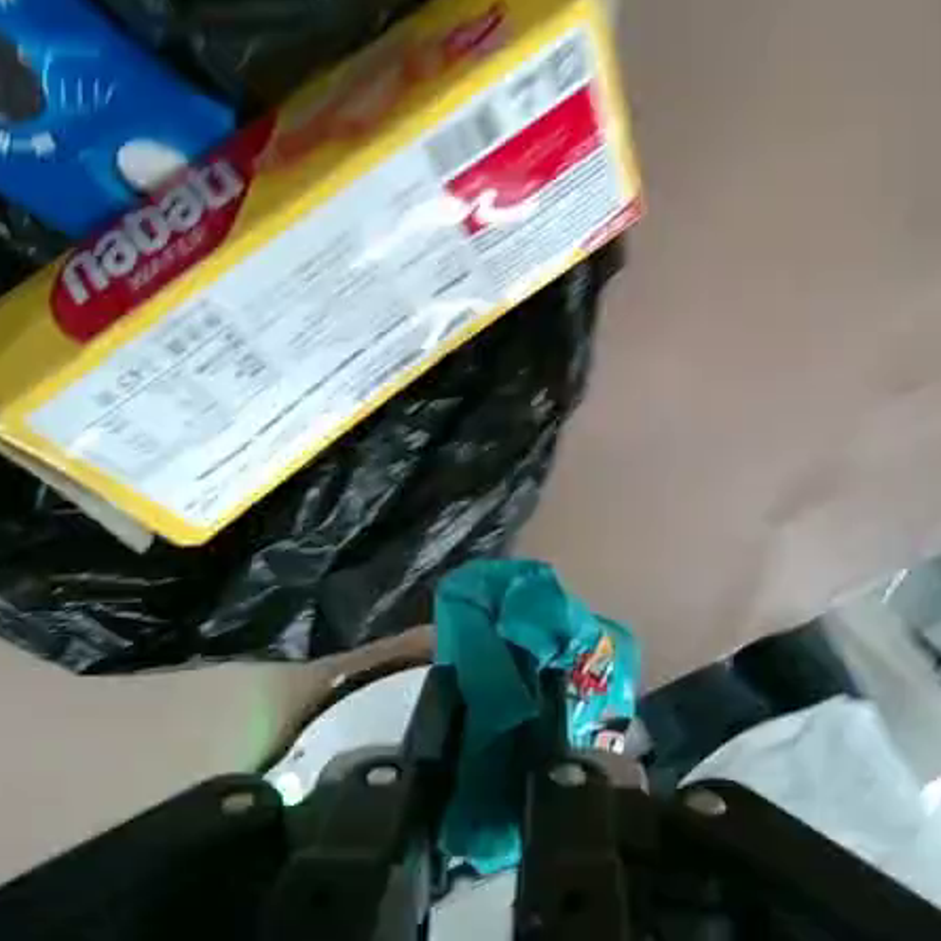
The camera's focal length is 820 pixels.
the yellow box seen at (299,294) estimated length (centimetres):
20.4
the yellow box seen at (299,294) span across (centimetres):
9.9
